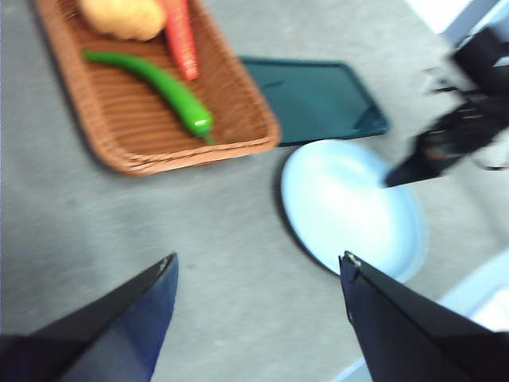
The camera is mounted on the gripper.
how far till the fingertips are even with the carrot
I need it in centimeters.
37 cm
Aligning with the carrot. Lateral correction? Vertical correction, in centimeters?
left by 9 cm; up by 8 cm
